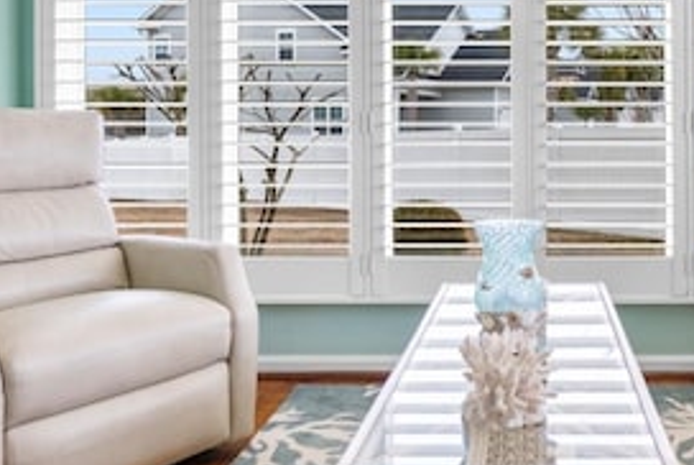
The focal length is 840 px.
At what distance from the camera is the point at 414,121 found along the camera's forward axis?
3.37 metres

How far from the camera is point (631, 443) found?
1416mm

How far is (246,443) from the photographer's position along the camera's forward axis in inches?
116

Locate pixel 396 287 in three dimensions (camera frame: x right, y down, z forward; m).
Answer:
(0.21, 0.21, 3.47)

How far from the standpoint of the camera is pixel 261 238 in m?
3.58

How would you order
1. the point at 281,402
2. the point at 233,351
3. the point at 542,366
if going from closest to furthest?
the point at 542,366 → the point at 233,351 → the point at 281,402

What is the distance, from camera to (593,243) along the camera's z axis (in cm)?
328

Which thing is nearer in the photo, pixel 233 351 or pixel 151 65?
pixel 233 351

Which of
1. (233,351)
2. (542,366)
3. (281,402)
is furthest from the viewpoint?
(281,402)

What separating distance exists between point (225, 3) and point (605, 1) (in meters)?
1.54

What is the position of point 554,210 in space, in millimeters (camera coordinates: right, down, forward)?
(835, -83, 3295)

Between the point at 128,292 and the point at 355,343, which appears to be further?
the point at 355,343

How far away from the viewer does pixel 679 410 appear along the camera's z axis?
115 inches

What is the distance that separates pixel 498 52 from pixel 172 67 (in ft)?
4.34

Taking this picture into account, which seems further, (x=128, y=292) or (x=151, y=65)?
(x=151, y=65)

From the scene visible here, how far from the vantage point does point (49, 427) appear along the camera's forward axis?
2.41 metres

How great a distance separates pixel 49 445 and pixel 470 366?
1.27 m

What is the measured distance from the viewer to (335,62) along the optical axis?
11.1 ft

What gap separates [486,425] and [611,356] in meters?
0.47

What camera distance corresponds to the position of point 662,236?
3232mm

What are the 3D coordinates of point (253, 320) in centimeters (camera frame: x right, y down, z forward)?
(-28, 27, 288)

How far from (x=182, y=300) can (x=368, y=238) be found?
3.01ft

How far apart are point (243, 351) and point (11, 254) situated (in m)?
0.77
